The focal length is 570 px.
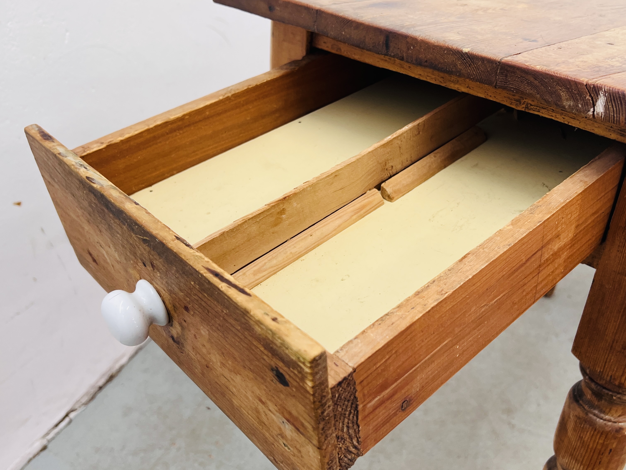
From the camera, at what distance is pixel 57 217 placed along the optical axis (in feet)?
3.63

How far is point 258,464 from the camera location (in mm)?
1117

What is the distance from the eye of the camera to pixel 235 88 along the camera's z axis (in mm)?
691

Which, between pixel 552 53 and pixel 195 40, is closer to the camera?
pixel 552 53

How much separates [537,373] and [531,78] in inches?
37.4

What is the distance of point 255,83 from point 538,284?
0.41 metres

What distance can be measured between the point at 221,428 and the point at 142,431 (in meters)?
0.16

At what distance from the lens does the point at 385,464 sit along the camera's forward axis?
109 cm

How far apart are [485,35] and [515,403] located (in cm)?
89

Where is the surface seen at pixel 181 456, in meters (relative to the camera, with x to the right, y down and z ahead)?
(-0.26, 0.43, 1.13)

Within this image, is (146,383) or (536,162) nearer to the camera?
(536,162)

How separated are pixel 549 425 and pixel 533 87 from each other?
89 centimetres

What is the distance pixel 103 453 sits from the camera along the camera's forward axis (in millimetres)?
1144

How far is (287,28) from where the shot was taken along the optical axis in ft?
2.66

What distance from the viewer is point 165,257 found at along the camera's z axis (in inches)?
16.1

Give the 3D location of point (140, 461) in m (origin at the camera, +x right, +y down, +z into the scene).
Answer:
(-0.33, 0.44, 1.12)

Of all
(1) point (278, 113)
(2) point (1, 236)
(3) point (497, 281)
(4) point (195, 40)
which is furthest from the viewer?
(4) point (195, 40)

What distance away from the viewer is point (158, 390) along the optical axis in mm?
1270

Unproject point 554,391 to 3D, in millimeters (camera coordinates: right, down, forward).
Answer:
(534, 346, 1219)

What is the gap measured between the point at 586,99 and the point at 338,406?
33 cm

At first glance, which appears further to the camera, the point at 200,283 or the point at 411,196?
the point at 411,196

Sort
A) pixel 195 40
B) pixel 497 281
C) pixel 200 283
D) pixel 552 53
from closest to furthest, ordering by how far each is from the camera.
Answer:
pixel 200 283 < pixel 497 281 < pixel 552 53 < pixel 195 40

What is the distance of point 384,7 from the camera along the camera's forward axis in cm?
68
